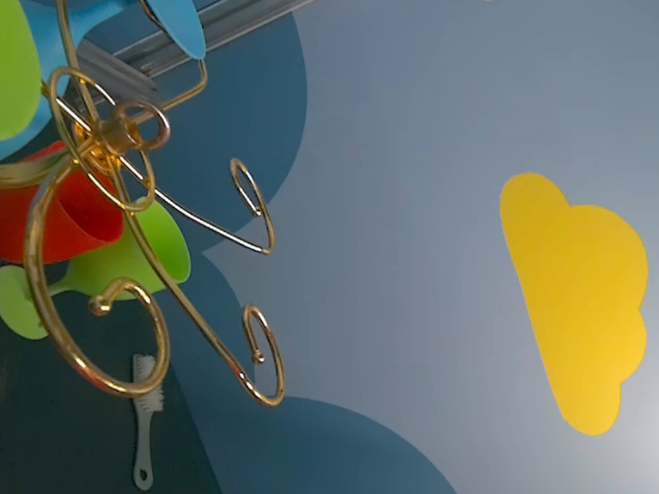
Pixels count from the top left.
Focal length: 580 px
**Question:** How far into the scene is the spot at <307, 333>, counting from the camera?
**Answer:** Maybe 85.9 centimetres.

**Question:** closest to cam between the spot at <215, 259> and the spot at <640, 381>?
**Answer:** the spot at <640, 381>

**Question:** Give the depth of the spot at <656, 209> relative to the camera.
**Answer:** It's 73.8 centimetres away.

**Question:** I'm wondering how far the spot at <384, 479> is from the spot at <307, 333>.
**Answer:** About 23.3 centimetres.

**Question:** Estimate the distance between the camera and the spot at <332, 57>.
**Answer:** 84.9 centimetres.

